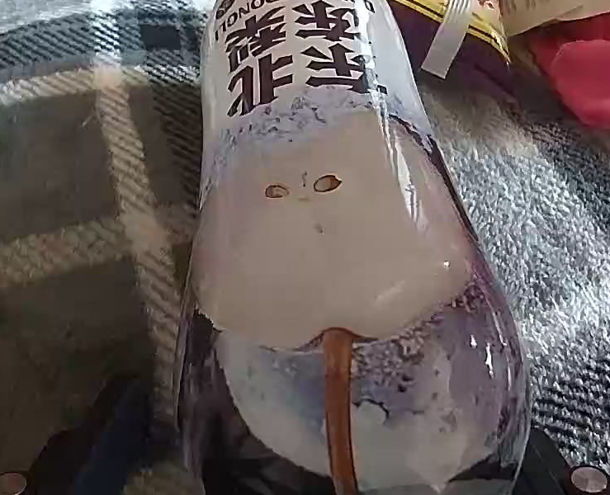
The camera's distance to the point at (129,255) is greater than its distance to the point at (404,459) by 7 centimeters.
